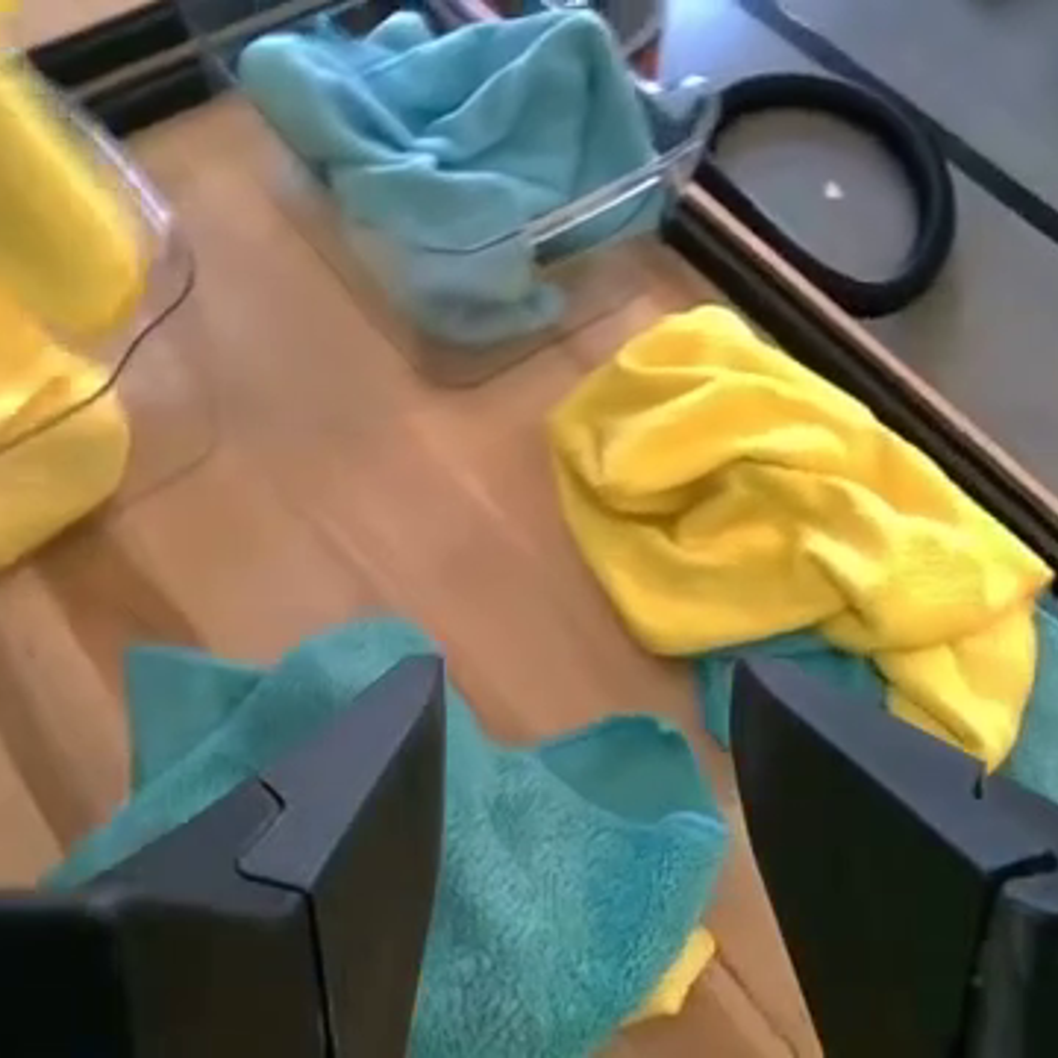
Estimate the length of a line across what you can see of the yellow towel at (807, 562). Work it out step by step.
Actual size: about 23.2 cm
Opposite edges: (572, 398), (1022, 713)
Size in the image = sqrt((1022 - 572)^2 + (713 - 398)^2) = 549 px
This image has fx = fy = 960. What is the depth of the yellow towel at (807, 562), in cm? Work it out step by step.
Depth = focal length * actual size / size in the image = 960 * 23.2 / 549 = 40.6 cm
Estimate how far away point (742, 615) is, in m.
0.39
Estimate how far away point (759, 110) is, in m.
1.86
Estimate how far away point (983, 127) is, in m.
1.89
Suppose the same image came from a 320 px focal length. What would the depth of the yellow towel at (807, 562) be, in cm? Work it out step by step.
Depth = focal length * actual size / size in the image = 320 * 23.2 / 549 = 13.5 cm
